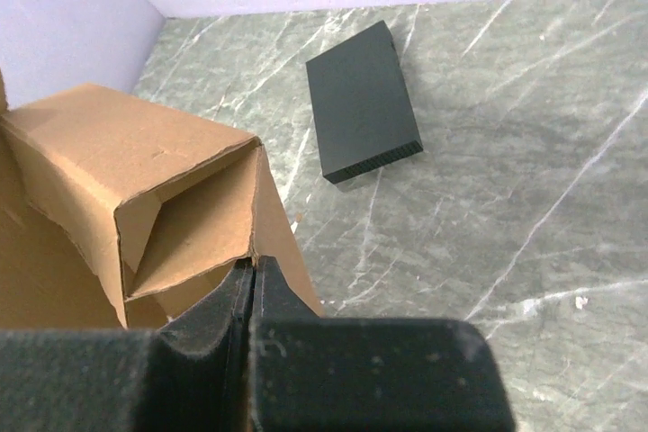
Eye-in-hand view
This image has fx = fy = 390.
**Sideways adjustment for the box seen at (x=77, y=200)?
1: 3.0 inches to the right 2: 3.0 inches to the left**
2: 3.0 inches to the left

**camera to the box seen at (x=77, y=200) distance pls
1: 3.7 inches 2: 6.3 inches**
2: 6.3 inches

